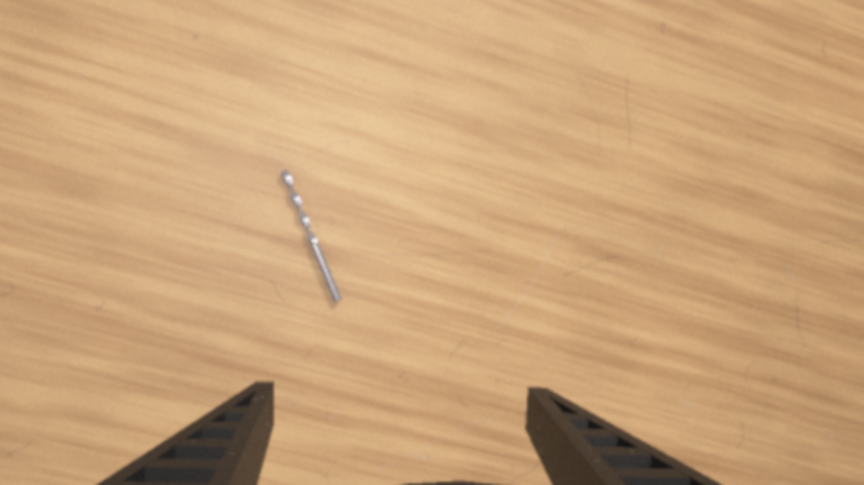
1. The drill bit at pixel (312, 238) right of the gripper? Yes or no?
No.
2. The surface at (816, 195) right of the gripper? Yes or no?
Yes.
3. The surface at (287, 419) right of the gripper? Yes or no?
No.
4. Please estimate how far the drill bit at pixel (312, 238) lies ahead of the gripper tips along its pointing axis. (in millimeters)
115mm.
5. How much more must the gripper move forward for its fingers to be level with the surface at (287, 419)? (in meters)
0.113m.
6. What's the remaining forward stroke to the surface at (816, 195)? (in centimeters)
14.4cm.
